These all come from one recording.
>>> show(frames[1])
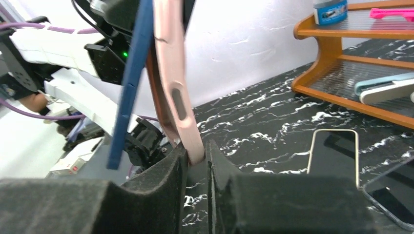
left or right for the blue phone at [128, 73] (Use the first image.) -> left
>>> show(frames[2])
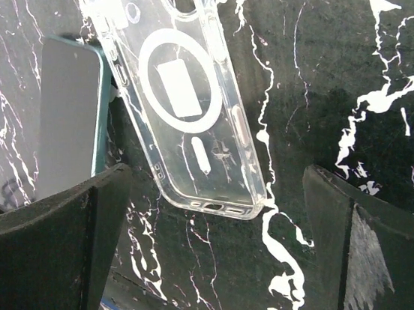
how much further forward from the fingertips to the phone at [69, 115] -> 8.4 centimeters
